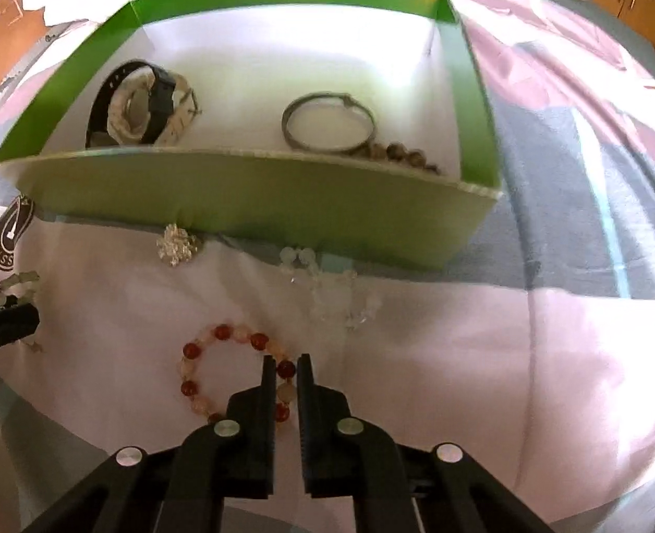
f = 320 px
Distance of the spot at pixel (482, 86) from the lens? ~0.108 metres
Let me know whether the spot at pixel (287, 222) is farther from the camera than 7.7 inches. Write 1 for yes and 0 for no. 0
